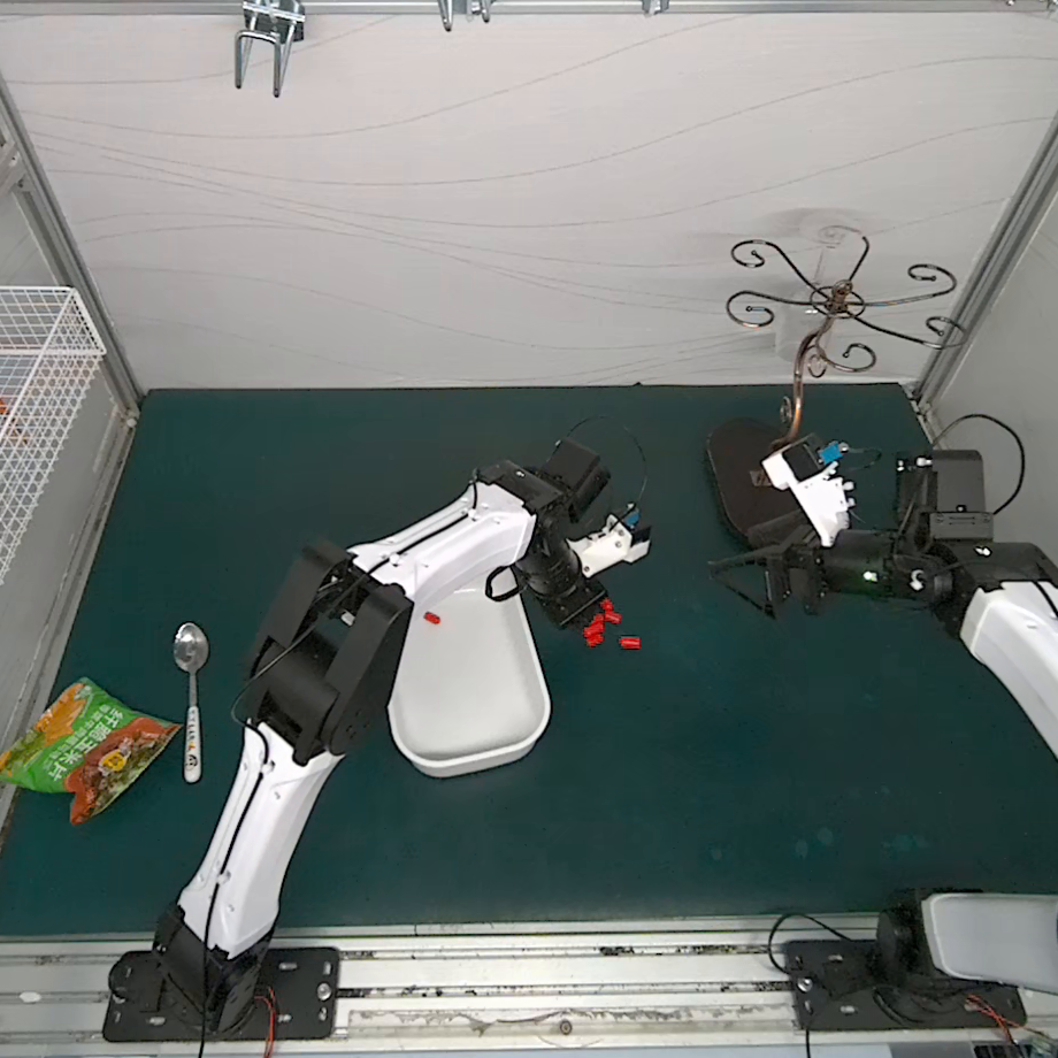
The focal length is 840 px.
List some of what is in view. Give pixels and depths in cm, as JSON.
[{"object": "green snack packet", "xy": [89, 746], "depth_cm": 85.8}, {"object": "copper wire jewelry stand", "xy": [838, 309], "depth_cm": 88.1}]
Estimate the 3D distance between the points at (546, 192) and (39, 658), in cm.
83.5
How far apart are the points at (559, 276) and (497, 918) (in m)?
0.775
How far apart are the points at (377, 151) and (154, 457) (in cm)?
53.8
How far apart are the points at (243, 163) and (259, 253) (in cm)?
12.0
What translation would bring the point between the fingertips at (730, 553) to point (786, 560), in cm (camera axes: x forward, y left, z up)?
-9.8, -2.0, 0.4
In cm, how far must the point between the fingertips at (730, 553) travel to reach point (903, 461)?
18.7
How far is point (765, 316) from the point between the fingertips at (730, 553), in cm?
24.1
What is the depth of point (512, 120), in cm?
94.6
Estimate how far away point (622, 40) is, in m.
0.877
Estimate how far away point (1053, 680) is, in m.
0.516
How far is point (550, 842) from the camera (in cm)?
84.4
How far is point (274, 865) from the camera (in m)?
0.637
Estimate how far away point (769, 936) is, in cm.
76.1
